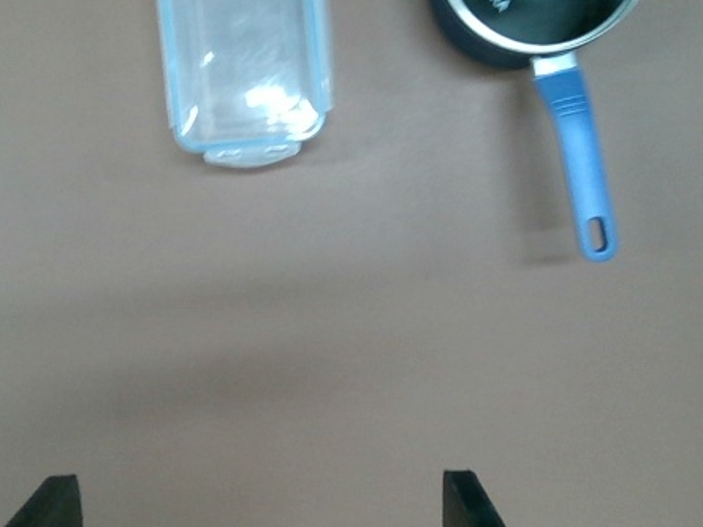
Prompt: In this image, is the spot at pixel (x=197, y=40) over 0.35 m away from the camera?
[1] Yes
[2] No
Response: 1

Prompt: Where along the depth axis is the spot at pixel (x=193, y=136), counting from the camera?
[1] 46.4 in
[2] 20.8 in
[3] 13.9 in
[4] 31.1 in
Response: 2

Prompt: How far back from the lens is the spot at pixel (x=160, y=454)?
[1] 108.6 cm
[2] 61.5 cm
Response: 2

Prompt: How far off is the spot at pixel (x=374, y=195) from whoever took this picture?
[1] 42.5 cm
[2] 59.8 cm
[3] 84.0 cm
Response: 2

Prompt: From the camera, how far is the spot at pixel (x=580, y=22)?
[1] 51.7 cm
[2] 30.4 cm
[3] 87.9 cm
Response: 1

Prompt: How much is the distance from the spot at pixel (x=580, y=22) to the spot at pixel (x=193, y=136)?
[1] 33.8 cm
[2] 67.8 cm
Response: 1

